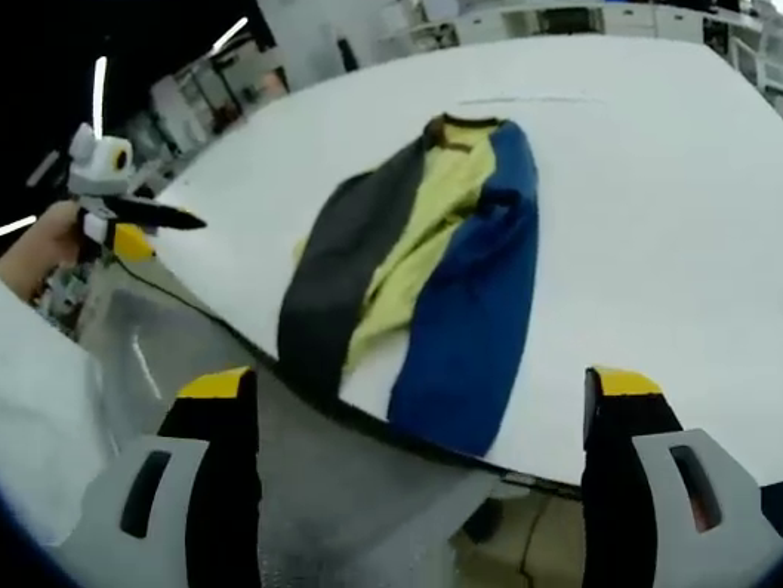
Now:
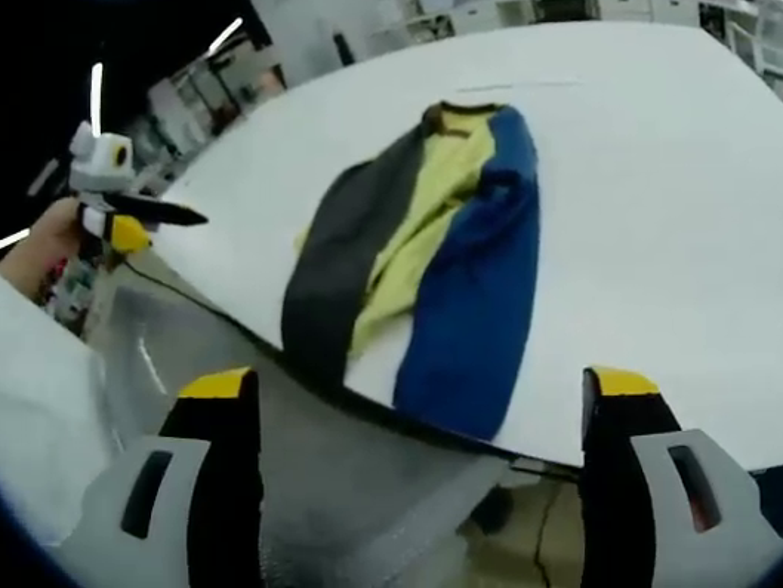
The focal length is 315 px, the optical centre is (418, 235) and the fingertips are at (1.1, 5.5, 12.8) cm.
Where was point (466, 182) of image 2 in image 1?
[467, 200]
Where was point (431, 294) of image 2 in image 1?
[428, 311]
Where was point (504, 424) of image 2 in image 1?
[496, 440]
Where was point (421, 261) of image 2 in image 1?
[419, 277]
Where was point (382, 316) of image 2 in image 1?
[378, 331]
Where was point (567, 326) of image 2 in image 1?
[562, 344]
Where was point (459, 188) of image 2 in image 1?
[459, 205]
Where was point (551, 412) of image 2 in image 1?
[543, 428]
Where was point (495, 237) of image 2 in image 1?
[493, 256]
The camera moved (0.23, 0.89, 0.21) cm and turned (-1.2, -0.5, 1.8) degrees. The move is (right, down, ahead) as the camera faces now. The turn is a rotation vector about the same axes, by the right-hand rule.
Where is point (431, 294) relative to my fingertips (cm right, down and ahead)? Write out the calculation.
Same point in image 1: (428, 311)
Lens distortion: small
With the camera's turn undone = (428, 311) rotated by (1.2, 0.5, -1.8) degrees = (433, 304)
Disparity in y = 304 − 294 = 10 px
Pixels from centre = 304 − 235 = 69 px
Depth = (focal length × move down − pixels from centre × move ahead) ÷ disparity = (315 × 0.89 − 69 × 0.21) ÷ 10 = (280.35 − 14.49) ÷ 10 = 265.86 ÷ 10 = 26.6 cm
Right of the camera = (x − centre x) × depth ÷ focal length = (431 − 418) × 26.6 ÷ 315 = 1.1 cm
Down from the camera = (y − centre y) × depth ÷ focal length = (294 − 235) × 26.6 ÷ 315 = 5.0 cm
Offset = (right, down, depth) − fingertips = (1.1, 5.0, 26.6) − (1.1, 5.5, 12.8) = (0.0, -0.5, 13.8) cm
Would closing now pinch that exact spot? no
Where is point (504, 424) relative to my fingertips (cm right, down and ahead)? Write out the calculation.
Same point in image 1: (496, 440)
Lens distortion: too large to triangulate
Depth ≈ 18.4 cm
Right of the camera ≈ 6.0 cm
Down from the camera ≈ 13.0 cm
Offset = (right, down, depth) − fingertips = (6.0, 13.0, 18.4) − (1.1, 5.5, 12.8) = (4.9, 7.5, 5.6) cm
Would closing now pinch that exact spot? no
